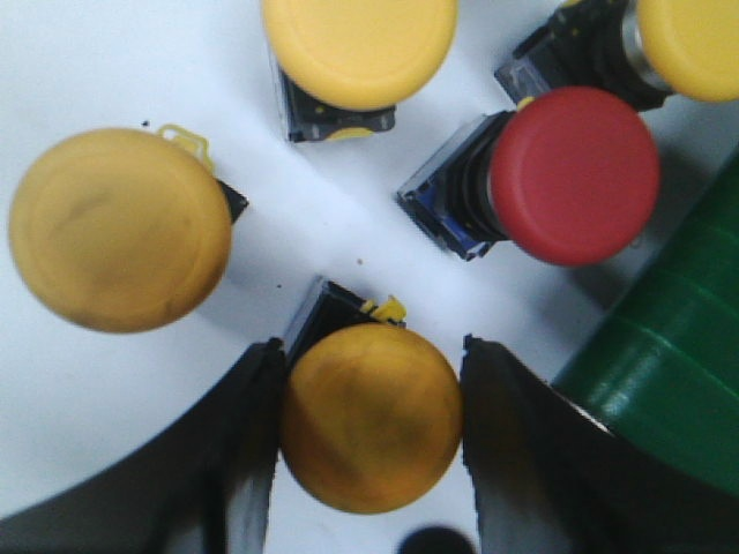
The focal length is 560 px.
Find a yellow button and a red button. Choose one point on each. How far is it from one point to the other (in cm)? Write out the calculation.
Yellow button: at (360, 54), depth ~ 10.9 cm
Red button: at (575, 158), depth ~ 11.9 cm
Difference in the image plane ~ 4.8 cm
Depth difference = 11.9 - 10.9 = 1.0 cm
Total distance = sqrt(difference in the image plane**2 + depth difference**2) = sqrt(4.8**2 + 1.0**2) = 4.9 cm
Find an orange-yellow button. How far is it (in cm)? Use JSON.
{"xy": [688, 35], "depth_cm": 12.2}
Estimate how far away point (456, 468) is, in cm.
20.2
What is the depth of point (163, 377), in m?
0.180
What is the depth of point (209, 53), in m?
0.176
